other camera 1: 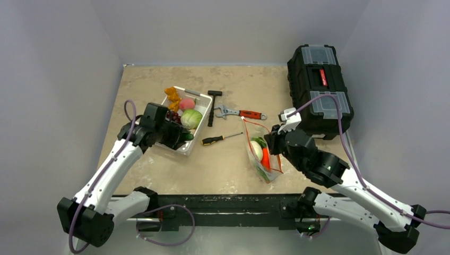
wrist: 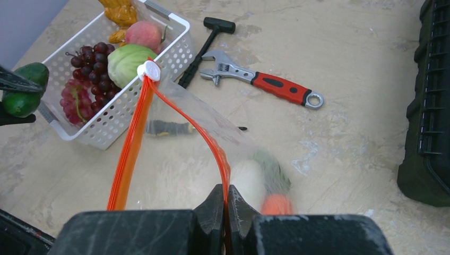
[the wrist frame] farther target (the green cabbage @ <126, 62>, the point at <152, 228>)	the green cabbage @ <126, 62>
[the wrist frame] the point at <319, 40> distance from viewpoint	46.4 centimetres
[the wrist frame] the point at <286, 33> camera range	48.5 centimetres
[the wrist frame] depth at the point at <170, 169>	40.9 centimetres
